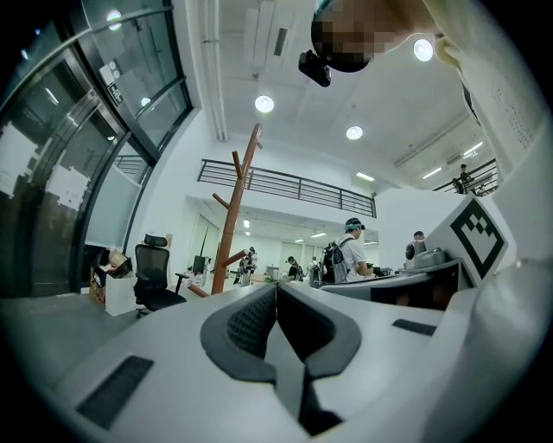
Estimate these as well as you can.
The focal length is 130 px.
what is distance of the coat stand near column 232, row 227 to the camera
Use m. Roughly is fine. Approx. 0.4 metres
